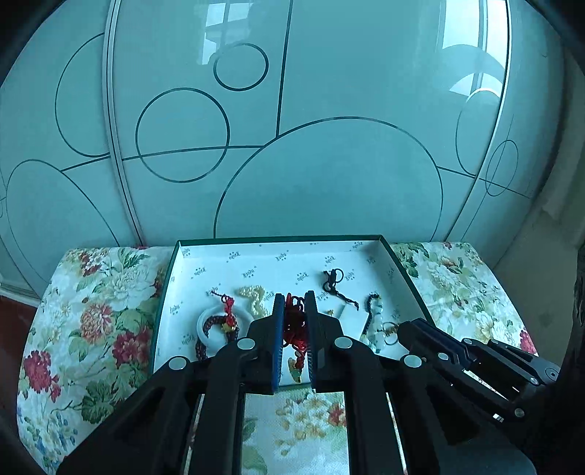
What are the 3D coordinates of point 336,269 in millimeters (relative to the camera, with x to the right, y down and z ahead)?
(59, 36, 317)

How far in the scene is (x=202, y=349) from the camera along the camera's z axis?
0.694 feet

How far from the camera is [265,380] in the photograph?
0.064m

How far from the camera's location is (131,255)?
0.310m

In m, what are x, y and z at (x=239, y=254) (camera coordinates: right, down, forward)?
(-0.084, 0.016, 0.336)

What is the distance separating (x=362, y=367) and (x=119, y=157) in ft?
1.289

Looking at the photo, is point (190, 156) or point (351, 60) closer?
point (351, 60)

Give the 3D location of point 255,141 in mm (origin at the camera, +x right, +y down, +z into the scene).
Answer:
(-56, -147, 292)

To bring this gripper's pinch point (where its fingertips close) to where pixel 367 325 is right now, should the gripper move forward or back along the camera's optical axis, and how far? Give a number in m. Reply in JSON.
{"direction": "forward", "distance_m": 0.133}

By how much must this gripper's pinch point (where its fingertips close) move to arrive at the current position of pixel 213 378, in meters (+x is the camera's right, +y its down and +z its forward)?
(-0.025, 0.007, -0.074)

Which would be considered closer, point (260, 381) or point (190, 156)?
point (260, 381)

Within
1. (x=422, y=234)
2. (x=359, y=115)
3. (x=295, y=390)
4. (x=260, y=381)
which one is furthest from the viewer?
(x=422, y=234)

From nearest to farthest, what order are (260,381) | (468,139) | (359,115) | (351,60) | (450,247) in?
(260,381) → (351,60) → (359,115) → (468,139) → (450,247)

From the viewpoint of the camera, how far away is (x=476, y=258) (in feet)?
1.330

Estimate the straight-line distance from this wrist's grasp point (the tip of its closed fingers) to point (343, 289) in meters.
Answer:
0.195

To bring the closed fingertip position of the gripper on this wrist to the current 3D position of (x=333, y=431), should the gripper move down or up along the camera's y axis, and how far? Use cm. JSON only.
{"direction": "down", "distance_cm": 15.4}

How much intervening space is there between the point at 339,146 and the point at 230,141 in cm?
16.1

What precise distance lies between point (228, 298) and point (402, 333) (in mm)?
199

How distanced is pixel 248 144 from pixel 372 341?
31.2 centimetres

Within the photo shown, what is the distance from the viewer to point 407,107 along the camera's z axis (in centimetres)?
27.7

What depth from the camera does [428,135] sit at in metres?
0.312

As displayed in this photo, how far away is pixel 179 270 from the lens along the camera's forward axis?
29.5 cm

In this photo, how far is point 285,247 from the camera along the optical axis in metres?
0.341

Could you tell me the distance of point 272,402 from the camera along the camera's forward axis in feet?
0.614

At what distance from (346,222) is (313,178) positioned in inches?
4.52

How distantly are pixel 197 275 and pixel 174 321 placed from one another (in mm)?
81

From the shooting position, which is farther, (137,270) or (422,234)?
(422,234)
